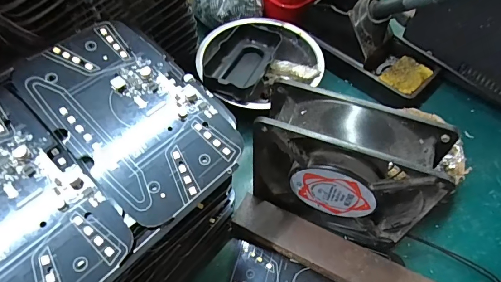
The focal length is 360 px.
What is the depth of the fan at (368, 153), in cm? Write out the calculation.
Edges: (253, 131), (454, 187)
Actual size ≈ 15.0 cm
Size in pixels = √((454 - 253)² + (187 - 131)²) = 209 px
Distance = focal length · actual size / size in pixels = 360 · 15.0 / 209 = 25.8 cm
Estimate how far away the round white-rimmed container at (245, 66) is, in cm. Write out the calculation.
Edges: (194, 63), (324, 63)
Actual size ≈ 13.5 cm
Size in pixels = 324 - 194 = 130 px
Distance = focal length · actual size / size in pixels = 360 · 13.5 / 130 = 37.4 cm
